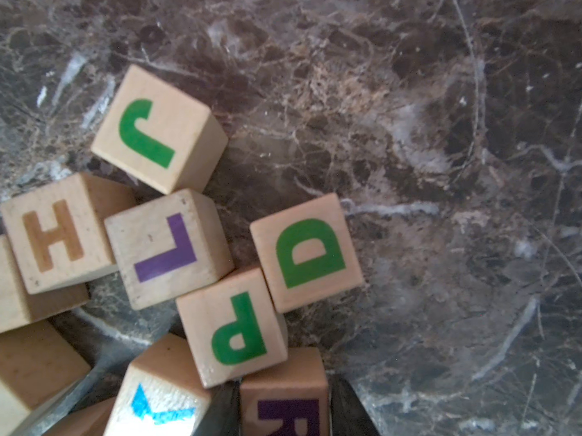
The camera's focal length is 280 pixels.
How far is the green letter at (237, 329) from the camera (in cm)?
8.9
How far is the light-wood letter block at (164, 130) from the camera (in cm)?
8.6
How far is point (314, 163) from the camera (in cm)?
11.8
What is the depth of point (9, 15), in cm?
11.8
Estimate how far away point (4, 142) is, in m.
0.12
